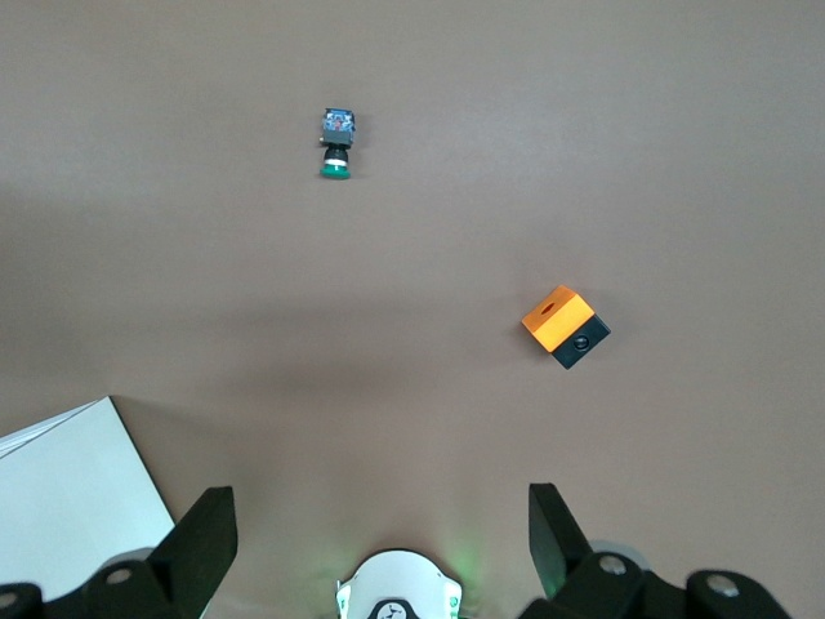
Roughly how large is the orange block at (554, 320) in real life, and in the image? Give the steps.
Physical span ≈ 7.0 cm
Endpoints: (536, 337), (580, 297)
Apparent span = √((580 − 536)² + (337 − 297)²) = 59 px
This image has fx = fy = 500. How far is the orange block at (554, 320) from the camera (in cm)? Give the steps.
Depth = focal length × physical span / apparent span = 500 × 7.0 / 59 = 59.3 cm
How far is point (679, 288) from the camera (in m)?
0.662
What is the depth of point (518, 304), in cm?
67.1
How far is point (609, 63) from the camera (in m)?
0.608
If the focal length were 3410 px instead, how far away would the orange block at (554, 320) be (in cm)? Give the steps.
Depth = focal length × physical span / apparent span = 3410 × 7.0 / 59 = 404.6 cm
